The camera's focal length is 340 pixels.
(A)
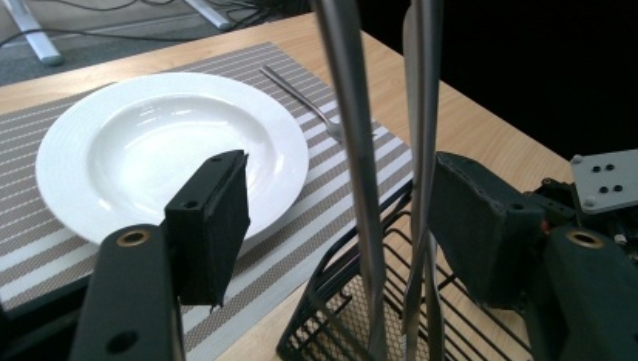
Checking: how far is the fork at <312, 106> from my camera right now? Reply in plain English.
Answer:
Approximately 15.9 inches.
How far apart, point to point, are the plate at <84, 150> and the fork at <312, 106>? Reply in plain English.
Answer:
It's about 9.3 inches.
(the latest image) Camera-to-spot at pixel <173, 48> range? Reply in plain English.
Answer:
I'd estimate 17.2 inches.
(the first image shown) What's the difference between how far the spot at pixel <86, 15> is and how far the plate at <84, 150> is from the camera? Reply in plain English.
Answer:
It's 52.0 inches farther away.
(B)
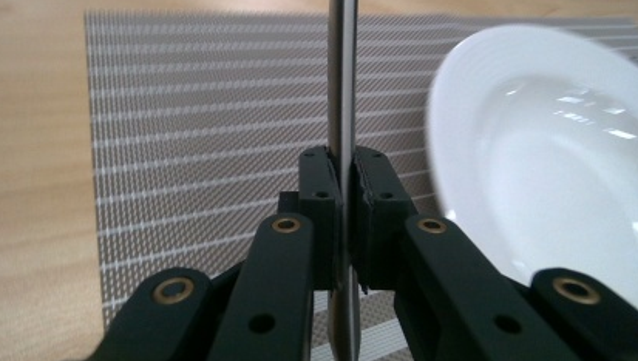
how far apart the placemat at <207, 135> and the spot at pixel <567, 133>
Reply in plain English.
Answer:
roughly 8.2 inches
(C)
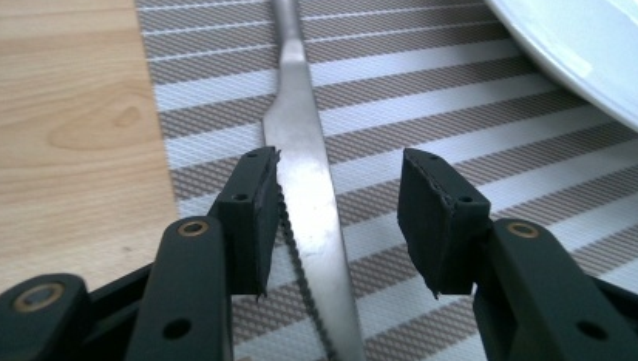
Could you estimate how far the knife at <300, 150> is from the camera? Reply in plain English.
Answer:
Roughly 4.6 inches.
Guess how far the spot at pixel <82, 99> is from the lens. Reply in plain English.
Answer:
Estimated at 4.4 inches.
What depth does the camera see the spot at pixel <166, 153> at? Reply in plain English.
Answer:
It's about 4.4 inches away.
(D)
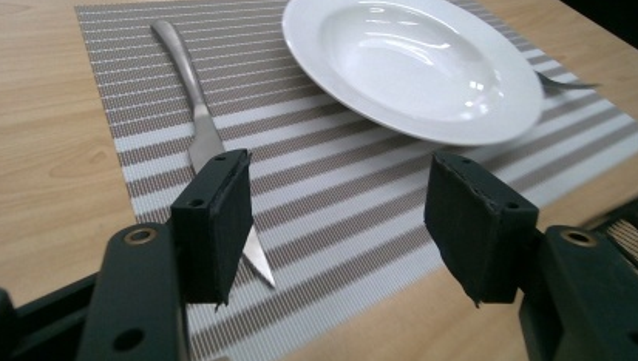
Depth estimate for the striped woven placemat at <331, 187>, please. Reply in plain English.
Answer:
Maybe 8.3 inches.
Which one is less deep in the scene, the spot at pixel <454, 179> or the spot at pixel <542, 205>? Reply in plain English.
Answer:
It looks like the spot at pixel <454, 179> is nearer.
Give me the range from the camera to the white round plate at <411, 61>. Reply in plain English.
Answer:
The depth is 11.9 inches.
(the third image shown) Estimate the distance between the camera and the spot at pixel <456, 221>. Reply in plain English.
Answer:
About 2.9 inches.
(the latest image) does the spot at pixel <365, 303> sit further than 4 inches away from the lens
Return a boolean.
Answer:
true
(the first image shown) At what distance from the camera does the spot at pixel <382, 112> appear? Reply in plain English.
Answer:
Roughly 17.1 inches.
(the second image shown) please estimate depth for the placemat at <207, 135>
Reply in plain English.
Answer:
Close to 5.9 inches.
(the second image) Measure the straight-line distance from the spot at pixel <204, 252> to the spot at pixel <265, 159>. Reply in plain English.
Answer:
My estimate is 1.9 inches.
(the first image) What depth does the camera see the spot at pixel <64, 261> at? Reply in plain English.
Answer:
The depth is 9.3 inches.
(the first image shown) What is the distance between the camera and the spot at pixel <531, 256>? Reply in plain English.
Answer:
I'd estimate 2.9 inches.
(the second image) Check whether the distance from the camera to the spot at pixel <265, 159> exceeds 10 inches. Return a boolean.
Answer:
false
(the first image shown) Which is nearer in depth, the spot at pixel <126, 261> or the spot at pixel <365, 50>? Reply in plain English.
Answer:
It looks like the spot at pixel <126, 261> is nearer.
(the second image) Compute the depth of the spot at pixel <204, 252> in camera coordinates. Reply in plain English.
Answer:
5.1 inches from the camera.
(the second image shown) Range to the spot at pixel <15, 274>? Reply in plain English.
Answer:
4.4 inches from the camera.
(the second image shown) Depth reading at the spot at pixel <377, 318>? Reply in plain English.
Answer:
The spot at pixel <377, 318> sits about 5.3 inches away.
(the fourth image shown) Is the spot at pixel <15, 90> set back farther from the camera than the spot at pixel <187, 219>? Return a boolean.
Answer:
true
